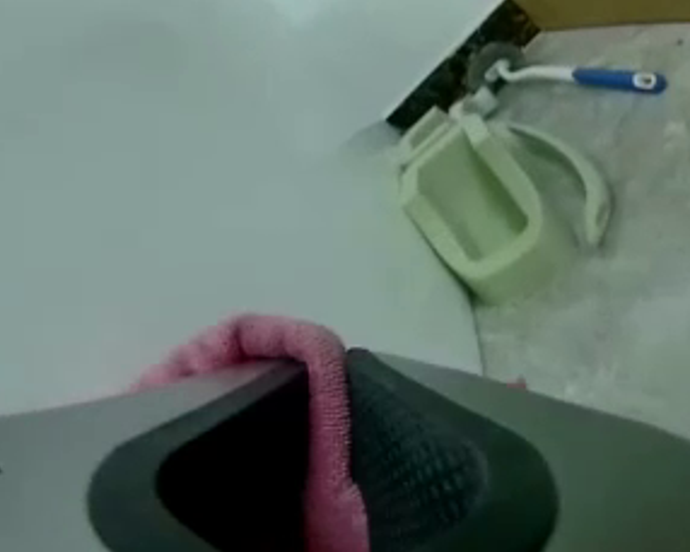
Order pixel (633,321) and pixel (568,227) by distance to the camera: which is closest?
pixel (633,321)
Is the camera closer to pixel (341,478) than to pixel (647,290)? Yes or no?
Yes.
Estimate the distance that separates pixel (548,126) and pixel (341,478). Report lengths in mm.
425
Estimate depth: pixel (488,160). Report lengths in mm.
260
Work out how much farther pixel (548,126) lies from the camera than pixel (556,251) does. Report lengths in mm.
114
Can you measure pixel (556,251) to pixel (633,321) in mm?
80
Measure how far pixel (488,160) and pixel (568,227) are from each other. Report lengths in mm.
87
